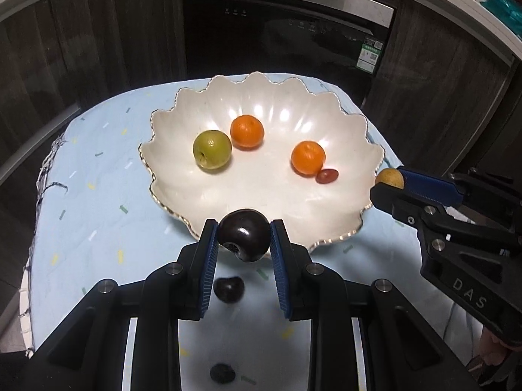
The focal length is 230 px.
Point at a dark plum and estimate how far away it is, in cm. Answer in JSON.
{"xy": [244, 239], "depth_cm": 10.6}
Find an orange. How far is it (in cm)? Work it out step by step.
Pixel: (247, 131)
Edge pixels: (247, 114), (247, 149)
Size in pixels = 149 − 114 = 35 px
True size ≈ 4.8 cm
Distance from the camera = focal length × true size ÷ size in pixels = 230 × 4.8 ÷ 35 = 31.5 cm
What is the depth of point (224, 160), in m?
0.27
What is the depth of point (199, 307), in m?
0.06
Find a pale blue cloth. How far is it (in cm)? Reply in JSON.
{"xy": [96, 183], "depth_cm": 26.9}
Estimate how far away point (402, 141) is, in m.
0.50
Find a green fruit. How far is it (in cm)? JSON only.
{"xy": [211, 151], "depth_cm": 26.3}
